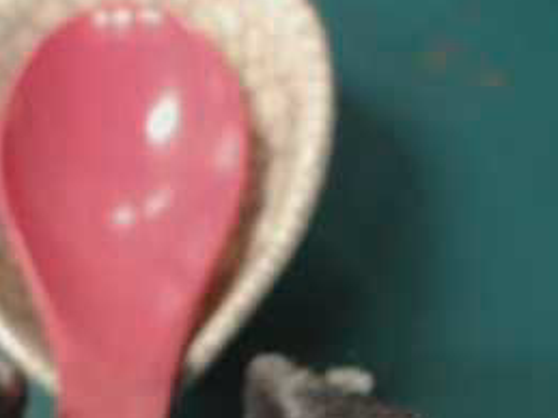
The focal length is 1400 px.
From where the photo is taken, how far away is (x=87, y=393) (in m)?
0.166

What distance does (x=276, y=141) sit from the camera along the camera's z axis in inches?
8.17

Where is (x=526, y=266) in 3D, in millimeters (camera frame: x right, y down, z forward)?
(37, 9, 215)

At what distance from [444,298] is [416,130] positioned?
3.4 centimetres

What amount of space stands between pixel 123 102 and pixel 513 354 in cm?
6.8

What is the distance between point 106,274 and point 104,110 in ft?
0.106

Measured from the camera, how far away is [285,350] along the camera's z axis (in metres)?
0.206

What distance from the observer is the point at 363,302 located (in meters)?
0.212

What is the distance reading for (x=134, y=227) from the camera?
7.67 inches

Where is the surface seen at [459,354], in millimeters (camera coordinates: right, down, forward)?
(26, 21, 205)

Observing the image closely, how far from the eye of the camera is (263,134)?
0.692 ft

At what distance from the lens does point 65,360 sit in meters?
0.173

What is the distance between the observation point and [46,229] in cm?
19.7

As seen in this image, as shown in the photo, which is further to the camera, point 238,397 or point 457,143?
point 457,143

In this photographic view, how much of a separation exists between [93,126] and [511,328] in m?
0.068

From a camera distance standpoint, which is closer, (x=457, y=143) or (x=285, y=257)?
(x=285, y=257)

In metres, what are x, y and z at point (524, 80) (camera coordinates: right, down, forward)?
(0.040, -0.021, 0.239)

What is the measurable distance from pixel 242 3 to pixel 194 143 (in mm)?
27

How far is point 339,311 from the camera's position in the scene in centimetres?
21.1

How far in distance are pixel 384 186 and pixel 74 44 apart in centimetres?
5.4
